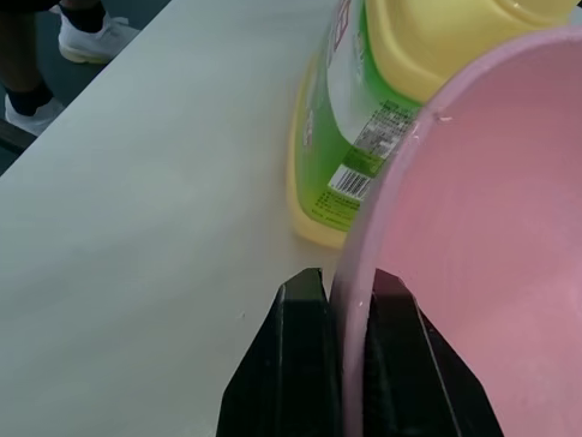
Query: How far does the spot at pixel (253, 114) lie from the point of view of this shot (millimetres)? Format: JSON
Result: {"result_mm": 316}
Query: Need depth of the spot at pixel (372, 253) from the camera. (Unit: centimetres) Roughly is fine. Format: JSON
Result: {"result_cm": 7}
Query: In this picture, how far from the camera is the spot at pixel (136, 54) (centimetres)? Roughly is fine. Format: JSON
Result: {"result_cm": 32}
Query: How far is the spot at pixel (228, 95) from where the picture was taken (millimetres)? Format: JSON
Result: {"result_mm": 318}
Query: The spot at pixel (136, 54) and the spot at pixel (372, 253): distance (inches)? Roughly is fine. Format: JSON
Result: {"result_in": 11}
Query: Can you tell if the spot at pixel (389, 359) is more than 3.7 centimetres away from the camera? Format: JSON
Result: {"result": true}
